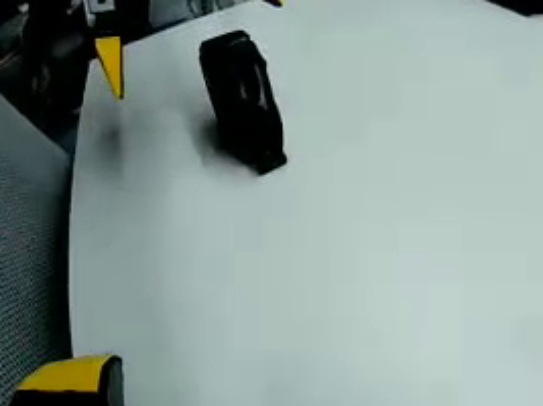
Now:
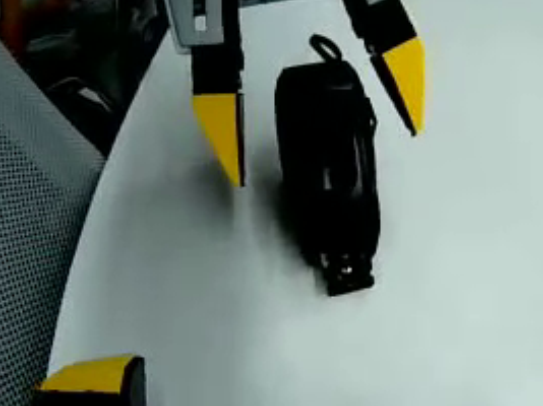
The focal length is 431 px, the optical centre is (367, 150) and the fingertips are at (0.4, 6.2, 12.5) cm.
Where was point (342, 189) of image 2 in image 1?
[253, 99]
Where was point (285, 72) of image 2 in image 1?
[203, 43]
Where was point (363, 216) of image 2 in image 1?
[269, 113]
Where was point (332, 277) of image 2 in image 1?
[259, 162]
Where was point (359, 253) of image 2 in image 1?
[273, 145]
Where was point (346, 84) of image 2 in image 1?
[242, 37]
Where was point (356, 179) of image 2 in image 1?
[260, 92]
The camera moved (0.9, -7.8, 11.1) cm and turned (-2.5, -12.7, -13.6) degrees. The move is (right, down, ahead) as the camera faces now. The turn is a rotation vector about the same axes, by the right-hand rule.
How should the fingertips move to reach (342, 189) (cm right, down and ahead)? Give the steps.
Same point in image 1: (253, 99)
Lens distortion: small
With the camera's turn undone = (253, 99) rotated by (2.5, 12.7, 13.6) degrees = (367, 68)
Disparity in y = 68 - 189 = -121 px
Pixels from centre = 68 - 150 = -82 px
Depth = (focal length × move down - pixels from centre × move ahead) / disparity = (431 × (-7.8) - (-82) × 11.1) / (-121) = (-3361.8 - (-910.2)) / (-121) = -2451.6 / (-121) = 20.3 cm
Right of the camera = (x - centre x) × depth / focal length = (342 - 367) × 20.3 / 431 = -1.2 cm
Down from the camera = (y - centre y) × depth / focal length = (189 - 150) × 20.3 / 431 = 1.8 cm
From the fingertips = (right, down, depth) - fingertips = (-1.2, 1.8, 20.3) - (0.4, 6.2, 12.5) = (-1.6, -4.4, 7.8) cm
Would the fingertips close on that exact spot? no
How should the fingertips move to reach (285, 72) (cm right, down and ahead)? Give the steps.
Same point in image 1: (203, 43)
Lens distortion: too large to triangulate
Estimated depth ≈ 22.0 cm
Right of the camera ≈ -4.3 cm
Down from the camera ≈ -4.1 cm
From the fingertips = (right, down, depth) - fingertips = (-4.3, -4.1, 22.0) - (0.4, 6.2, 12.5) = (-4.7, -10.3, 9.5) cm
Would the fingertips close on that exact spot? no
